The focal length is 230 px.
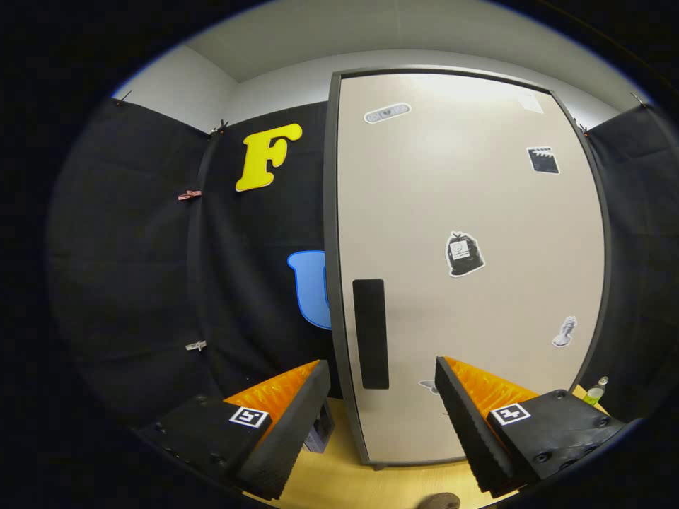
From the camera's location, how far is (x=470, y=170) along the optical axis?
21.1cm

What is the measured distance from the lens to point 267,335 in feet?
2.701

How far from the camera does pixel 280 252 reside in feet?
2.684

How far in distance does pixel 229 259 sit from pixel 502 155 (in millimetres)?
909

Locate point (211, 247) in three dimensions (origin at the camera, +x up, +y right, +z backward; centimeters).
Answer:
(4.0, -53.7, -85.8)

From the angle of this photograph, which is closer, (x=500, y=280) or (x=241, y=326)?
(x=500, y=280)

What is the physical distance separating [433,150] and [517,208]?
4.78 inches

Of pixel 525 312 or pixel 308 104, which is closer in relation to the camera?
pixel 525 312

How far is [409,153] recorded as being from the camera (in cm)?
23.1

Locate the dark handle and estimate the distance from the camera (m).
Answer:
[370, 334], 0.244 m

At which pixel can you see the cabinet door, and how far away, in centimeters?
(469, 268), 21.5 centimeters

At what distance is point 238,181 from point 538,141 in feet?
3.128

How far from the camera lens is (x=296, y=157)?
0.786m

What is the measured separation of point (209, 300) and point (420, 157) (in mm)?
953

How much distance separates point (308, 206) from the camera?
0.785 m

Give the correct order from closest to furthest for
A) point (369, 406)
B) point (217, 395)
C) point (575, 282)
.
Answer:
point (575, 282), point (369, 406), point (217, 395)

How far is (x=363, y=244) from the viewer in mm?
247

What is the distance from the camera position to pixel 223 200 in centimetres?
85.3

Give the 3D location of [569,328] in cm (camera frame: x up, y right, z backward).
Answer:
(-10.7, 28.4, -16.7)
